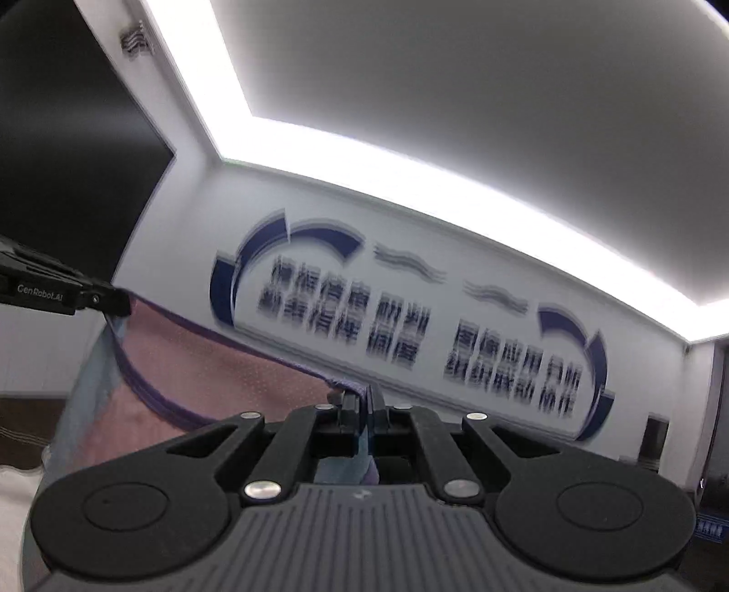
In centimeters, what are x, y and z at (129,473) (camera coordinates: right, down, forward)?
(-4.6, 3.3, 5.0)

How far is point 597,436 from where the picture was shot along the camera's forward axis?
57.32 inches

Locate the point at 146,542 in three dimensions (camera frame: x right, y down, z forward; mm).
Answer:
(-37, 39, 39)

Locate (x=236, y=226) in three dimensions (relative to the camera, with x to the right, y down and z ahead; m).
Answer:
(-0.634, -0.417, 1.597)

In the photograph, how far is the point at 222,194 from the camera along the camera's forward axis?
5.336 feet

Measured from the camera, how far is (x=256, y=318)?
1.535 metres

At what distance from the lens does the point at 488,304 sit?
1576 millimetres

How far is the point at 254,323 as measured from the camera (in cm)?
153.2

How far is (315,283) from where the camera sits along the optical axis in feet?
5.153

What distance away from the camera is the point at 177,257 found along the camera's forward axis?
5.156 ft

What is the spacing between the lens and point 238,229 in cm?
159.4

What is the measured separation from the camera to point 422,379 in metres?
1.511
